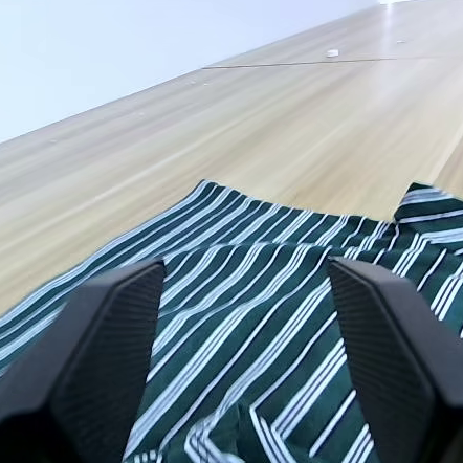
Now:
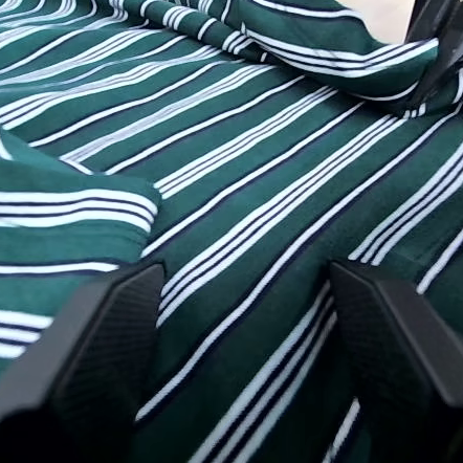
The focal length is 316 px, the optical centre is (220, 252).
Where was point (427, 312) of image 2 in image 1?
on the gripper
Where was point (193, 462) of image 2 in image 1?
out of view
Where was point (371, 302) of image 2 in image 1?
on the gripper
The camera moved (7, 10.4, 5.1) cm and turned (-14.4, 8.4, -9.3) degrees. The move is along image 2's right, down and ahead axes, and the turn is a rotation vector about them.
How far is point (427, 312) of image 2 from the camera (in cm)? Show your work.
In image 1: it moves with the camera, so can't triangulate
Depth ≈ 6.3 cm
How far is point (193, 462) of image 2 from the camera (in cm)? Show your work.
In image 1: out of view, so can't triangulate
Depth ≈ 7.4 cm
